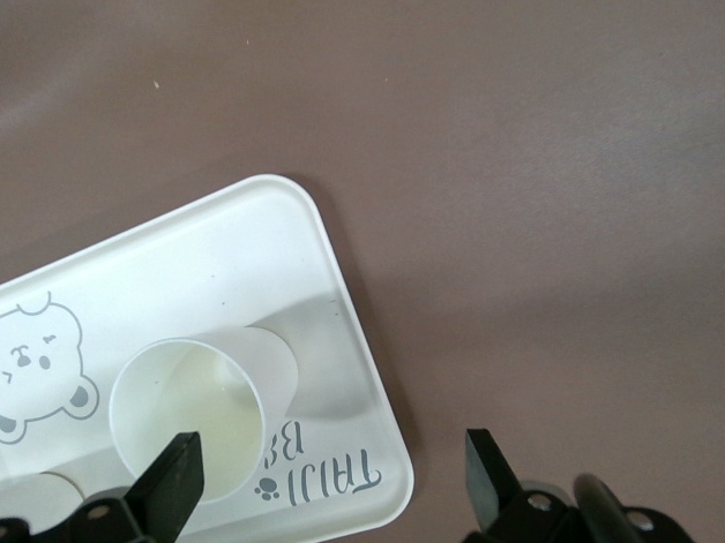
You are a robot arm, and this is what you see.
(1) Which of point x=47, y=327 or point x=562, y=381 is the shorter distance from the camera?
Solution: Point x=562, y=381.
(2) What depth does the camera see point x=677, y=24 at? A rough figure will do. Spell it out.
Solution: Twenty-three centimetres.
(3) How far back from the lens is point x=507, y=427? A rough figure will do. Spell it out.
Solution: Twenty-six centimetres.
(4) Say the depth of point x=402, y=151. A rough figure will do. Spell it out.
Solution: Twenty-six centimetres.
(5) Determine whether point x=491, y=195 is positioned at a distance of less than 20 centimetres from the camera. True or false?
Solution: False.
